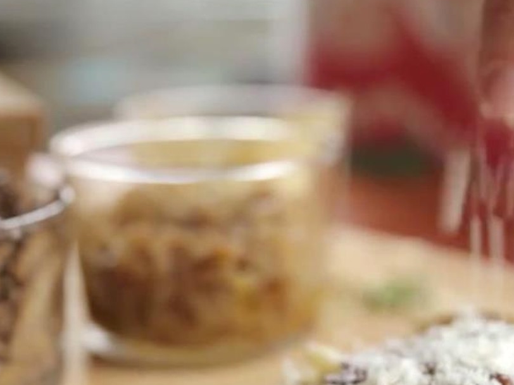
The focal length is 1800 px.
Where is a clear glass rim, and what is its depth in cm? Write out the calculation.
Position in the image: (170, 131)
Endpoints: (50, 148), (336, 148)
Apparent span = 336 - 50 = 286 px
Physical span: about 8.1 cm
Depth = focal length * physical span / apparent span = 1800 * 8.1 / 286 = 51.0 cm
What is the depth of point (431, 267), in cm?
54.4
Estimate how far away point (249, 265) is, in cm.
46.1
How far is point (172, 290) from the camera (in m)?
0.46
